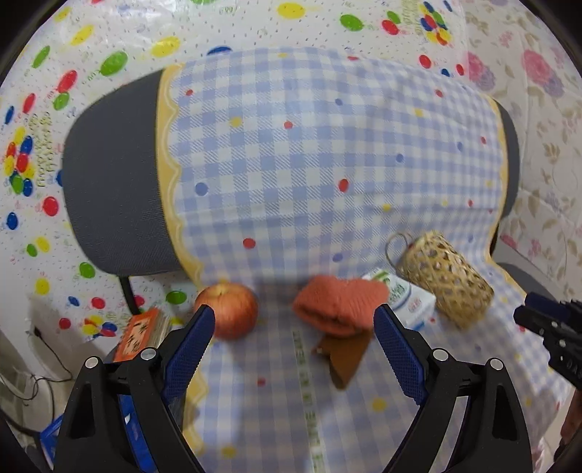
Between pixel (454, 228) and pixel (355, 150), what's the distance? Use m. 0.236 meters
Compare pixel (305, 98) with pixel (252, 258): which one is closer to the camera? pixel (305, 98)
Give me the depth of pixel (455, 255). Use m. 0.248 meters
Please give distance of pixel (252, 258) from pixel (305, 98). Use m. 0.198 meters
What's the camera depth reading for pixel (160, 84)? Use m. 0.183 meters
Tell me the distance from the camera to pixel (454, 228). Use m. 0.313 meters
